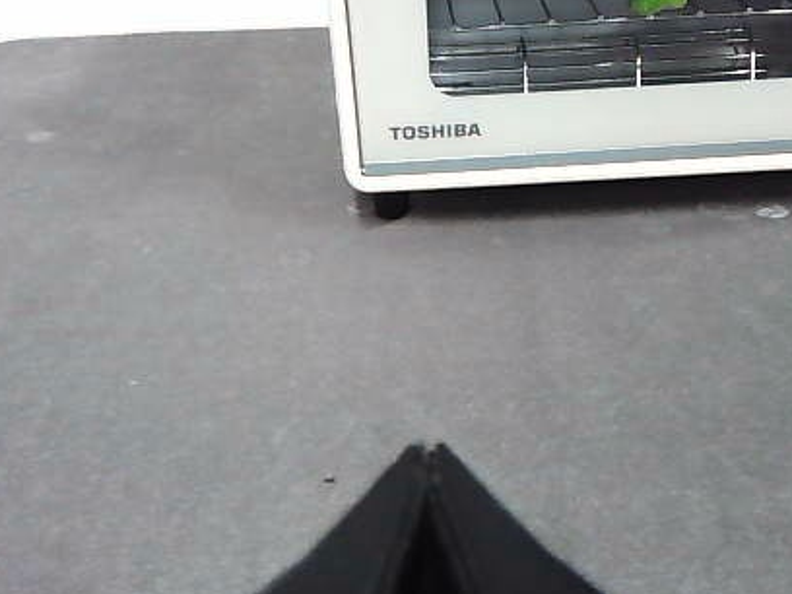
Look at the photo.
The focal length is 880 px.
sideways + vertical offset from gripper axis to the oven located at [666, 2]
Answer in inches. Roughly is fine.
right by 4, then up by 2
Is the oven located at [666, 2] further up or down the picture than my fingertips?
up
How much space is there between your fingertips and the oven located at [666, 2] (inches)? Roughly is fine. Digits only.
12
